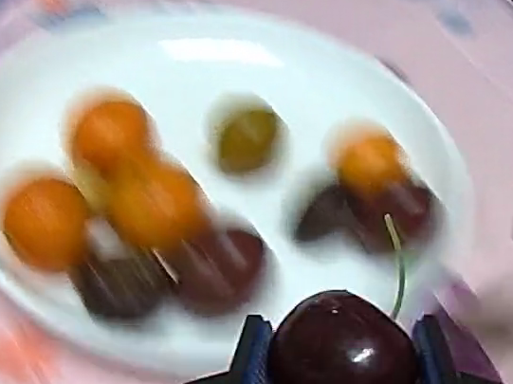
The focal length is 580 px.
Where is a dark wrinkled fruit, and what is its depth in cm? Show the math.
Pixel: (218, 270)
Opposite edges: (176, 286), (267, 255)
Size in pixels = sqrt((267 - 176)^2 + (286 - 255)^2) = 96 px
True size ≈ 3.6 cm
Depth = focal length * true size / size in pixels = 580 * 3.6 / 96 = 21.8 cm
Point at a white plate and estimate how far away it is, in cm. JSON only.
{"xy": [182, 64], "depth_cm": 34.8}
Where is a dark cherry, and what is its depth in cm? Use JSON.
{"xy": [339, 360], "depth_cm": 10.5}
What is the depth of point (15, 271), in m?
0.203
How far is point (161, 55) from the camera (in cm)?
34.6
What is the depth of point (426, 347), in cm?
11.2
